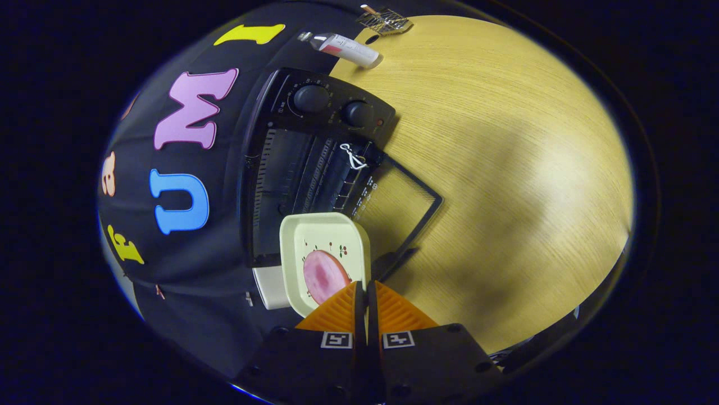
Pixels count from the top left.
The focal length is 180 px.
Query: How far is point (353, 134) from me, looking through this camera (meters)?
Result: That's 0.224 m.
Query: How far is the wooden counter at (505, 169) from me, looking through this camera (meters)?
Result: That's 0.153 m.
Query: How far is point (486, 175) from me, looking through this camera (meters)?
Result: That's 0.173 m.
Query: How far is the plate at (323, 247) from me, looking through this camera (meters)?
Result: That's 0.196 m.
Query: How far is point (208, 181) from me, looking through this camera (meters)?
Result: That's 0.519 m.
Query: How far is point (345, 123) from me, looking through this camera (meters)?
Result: That's 0.201 m.
